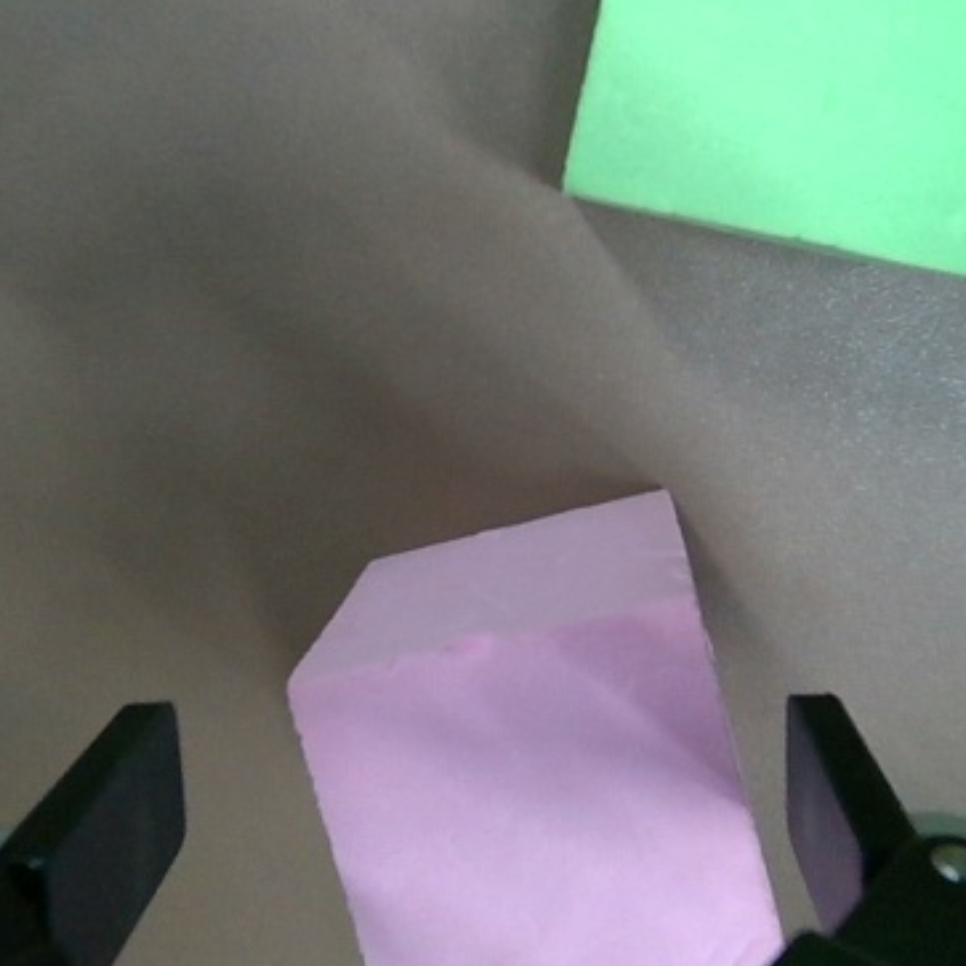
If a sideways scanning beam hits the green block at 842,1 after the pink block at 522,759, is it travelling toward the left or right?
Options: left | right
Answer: right
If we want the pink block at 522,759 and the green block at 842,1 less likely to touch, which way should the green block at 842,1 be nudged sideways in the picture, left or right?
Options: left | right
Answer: right
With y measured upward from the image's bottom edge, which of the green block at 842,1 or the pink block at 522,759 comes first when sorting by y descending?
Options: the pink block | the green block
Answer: the green block
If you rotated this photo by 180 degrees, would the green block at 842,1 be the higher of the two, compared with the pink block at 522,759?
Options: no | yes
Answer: no
